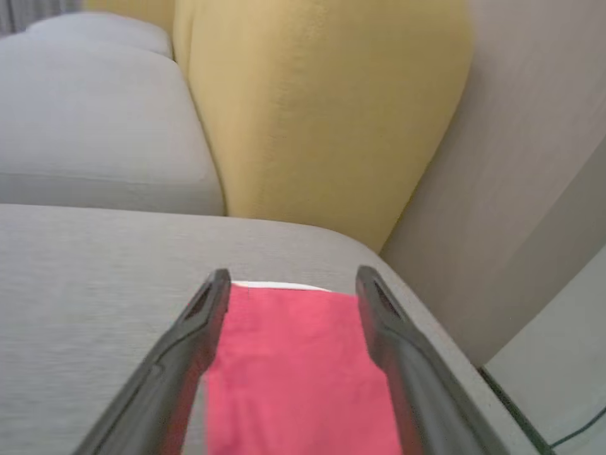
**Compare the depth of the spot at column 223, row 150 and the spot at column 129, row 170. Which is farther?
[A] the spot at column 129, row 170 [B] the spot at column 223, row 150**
[B] the spot at column 223, row 150

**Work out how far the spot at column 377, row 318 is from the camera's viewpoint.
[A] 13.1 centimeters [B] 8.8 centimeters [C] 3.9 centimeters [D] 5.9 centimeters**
[B] 8.8 centimeters

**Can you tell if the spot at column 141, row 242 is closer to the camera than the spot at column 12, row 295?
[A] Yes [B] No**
[B] No

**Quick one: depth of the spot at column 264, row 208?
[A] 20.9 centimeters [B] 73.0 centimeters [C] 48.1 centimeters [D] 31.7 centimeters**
[C] 48.1 centimeters

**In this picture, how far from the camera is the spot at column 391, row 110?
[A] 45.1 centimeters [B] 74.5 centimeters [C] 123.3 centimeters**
[A] 45.1 centimeters

